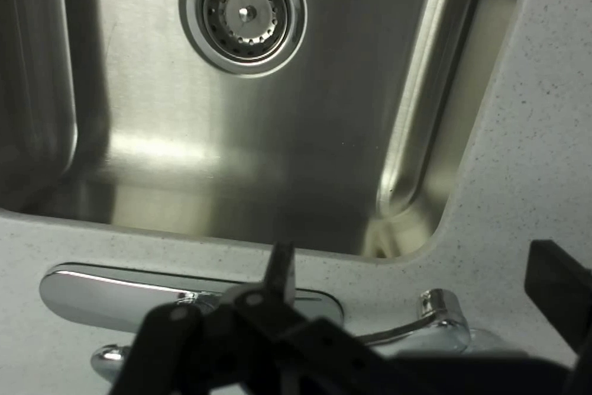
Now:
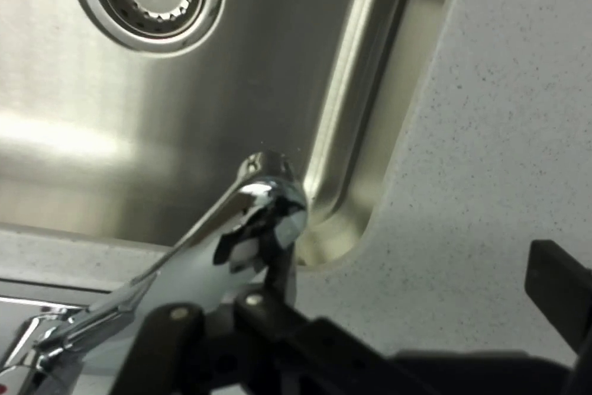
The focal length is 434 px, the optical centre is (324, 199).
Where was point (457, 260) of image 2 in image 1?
[525, 253]
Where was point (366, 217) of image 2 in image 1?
[438, 215]
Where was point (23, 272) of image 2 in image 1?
[167, 267]
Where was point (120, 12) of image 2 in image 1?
[220, 42]
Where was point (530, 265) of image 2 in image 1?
on the gripper
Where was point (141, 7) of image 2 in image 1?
[235, 35]
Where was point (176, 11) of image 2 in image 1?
[265, 34]
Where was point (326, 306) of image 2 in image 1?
[403, 292]
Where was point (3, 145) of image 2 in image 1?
[137, 160]
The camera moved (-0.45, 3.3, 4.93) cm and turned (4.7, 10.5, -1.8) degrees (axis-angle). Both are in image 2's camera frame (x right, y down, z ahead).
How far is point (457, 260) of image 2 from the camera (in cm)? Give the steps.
In image 1: (525, 253)
Lens distortion: small
Corrected for the turn = (525, 253) rotated by (-4.7, -10.5, 1.8) degrees = (435, 290)
Parallax in y = 290 - 260 = 30 px
Pixels from centre = 290 - 199 = 91 px
Depth = (focal length * move down - pixels from centre * move ahead) / parallax = (434 * 3.3 - 91 * 4.93) / 30 = (1432.2 - 448.63) / 30 = 983.57 / 30 = 32.8 cm
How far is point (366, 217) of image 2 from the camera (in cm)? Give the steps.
In image 1: (438, 215)
Lens distortion: small
Corrected for the turn = (438, 215) rotated by (-4.7, -10.5, 1.8) degrees = (355, 252)
Parallax in y = 252 - 217 = 35 px
Pixels from centre = 252 - 199 = 53 px
Depth = (focal length * move down - pixels from centre * move ahead) / parallax = (434 * 3.3 - 53 * 4.93) / 35 = (1432.2 - 261.29) / 35 = 1170.91 / 35 = 33.5 cm
